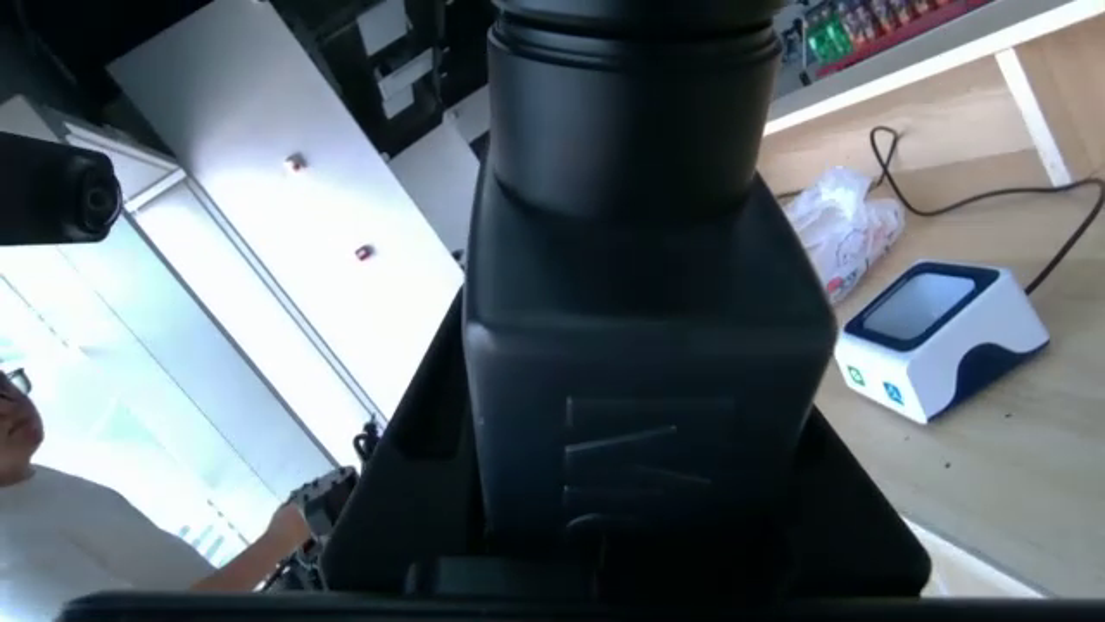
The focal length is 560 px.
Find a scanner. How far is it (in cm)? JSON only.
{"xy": [941, 337], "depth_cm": 39.2}
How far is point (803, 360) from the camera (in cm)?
5.7
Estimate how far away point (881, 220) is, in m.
0.664
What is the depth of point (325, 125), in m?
3.359
